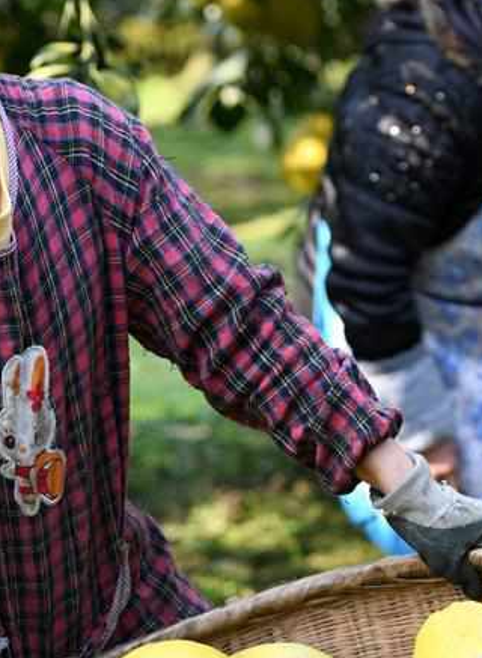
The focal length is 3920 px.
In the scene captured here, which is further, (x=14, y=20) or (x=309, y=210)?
(x=14, y=20)

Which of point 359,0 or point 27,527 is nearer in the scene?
point 27,527

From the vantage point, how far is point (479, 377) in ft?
19.0

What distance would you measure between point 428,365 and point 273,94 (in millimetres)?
3310

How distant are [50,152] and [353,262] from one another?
178 centimetres

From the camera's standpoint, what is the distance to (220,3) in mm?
8095

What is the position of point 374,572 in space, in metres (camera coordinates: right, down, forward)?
(0.13, 0.24, 3.81)

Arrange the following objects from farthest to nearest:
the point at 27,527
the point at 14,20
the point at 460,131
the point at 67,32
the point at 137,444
the point at 137,444 → the point at 14,20 → the point at 67,32 → the point at 460,131 → the point at 27,527

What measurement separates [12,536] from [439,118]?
6.41 feet

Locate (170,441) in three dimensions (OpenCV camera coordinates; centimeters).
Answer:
(-19, 31, 1089)

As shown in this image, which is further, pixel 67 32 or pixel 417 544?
pixel 67 32

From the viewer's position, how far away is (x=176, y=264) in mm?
3763

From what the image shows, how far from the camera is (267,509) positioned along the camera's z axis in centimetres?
955

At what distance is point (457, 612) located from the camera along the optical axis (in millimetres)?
3313

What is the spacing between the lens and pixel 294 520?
933 centimetres

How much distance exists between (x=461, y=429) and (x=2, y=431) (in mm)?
2263

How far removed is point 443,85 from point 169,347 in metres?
1.74

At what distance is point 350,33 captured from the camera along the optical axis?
9.06m

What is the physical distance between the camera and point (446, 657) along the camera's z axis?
3.24 metres

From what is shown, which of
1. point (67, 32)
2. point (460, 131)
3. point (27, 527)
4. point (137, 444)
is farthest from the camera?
point (137, 444)

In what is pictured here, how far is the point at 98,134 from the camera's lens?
3.82m

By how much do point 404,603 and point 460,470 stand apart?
6.37ft

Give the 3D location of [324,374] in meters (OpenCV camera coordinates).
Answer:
(0.08, 0.04, 3.71)
